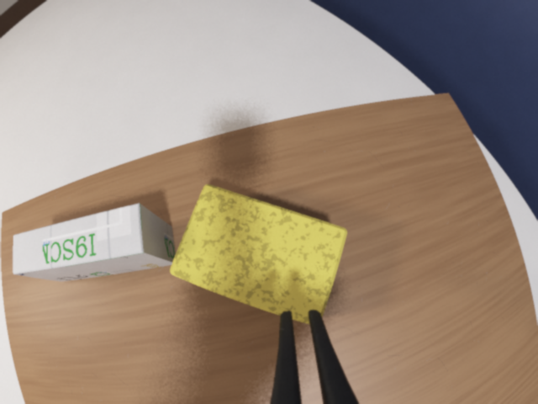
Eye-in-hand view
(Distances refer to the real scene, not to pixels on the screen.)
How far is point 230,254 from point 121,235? Approximately 62 mm.
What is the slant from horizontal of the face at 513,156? Approximately 90 deg.
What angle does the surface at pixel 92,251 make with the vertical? Approximately 90 deg.
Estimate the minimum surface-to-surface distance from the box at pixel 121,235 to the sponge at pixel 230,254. Approximately 10 mm.
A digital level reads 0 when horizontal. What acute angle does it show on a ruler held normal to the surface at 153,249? Approximately 0 deg.
